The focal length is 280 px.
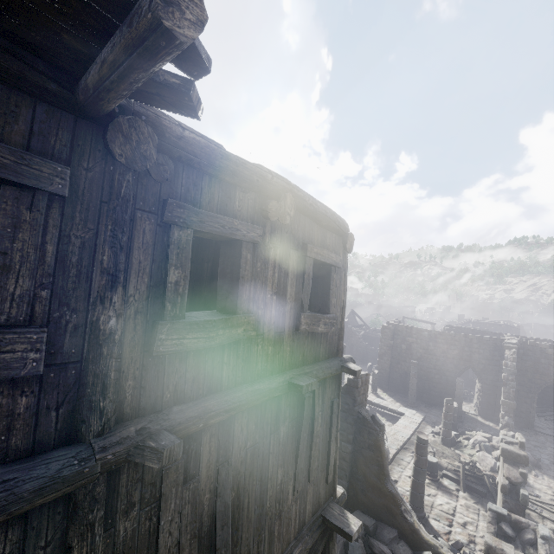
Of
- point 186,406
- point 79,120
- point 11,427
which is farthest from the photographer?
point 186,406

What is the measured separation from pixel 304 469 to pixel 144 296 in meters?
4.14

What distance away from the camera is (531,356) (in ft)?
73.2

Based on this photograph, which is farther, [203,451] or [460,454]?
[460,454]

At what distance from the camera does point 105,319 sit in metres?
2.21

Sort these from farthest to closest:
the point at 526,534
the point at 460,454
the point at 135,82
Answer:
the point at 460,454 > the point at 526,534 > the point at 135,82

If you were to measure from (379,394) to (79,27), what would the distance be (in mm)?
30501

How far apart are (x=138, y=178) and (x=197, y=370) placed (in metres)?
1.98

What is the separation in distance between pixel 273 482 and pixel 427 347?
1089 inches

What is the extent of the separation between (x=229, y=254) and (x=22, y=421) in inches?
92.4

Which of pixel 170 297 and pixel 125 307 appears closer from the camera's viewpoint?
pixel 125 307

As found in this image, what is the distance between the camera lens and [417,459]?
1198cm

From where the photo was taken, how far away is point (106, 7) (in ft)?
4.36

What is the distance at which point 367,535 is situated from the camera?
9578 mm

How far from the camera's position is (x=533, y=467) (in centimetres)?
1662

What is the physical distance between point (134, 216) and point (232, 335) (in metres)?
1.62

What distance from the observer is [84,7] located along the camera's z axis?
1400 mm

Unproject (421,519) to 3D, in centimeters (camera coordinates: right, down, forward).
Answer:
(612, 1025, 1170)

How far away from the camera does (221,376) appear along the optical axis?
3203 millimetres

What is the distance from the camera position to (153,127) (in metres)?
2.48

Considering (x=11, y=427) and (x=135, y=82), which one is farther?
(x=11, y=427)

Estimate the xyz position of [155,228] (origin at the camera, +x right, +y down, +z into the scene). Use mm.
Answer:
(-1130, -455, 2574)

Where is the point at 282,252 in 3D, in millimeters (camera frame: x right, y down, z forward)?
(83, -362, 4062)
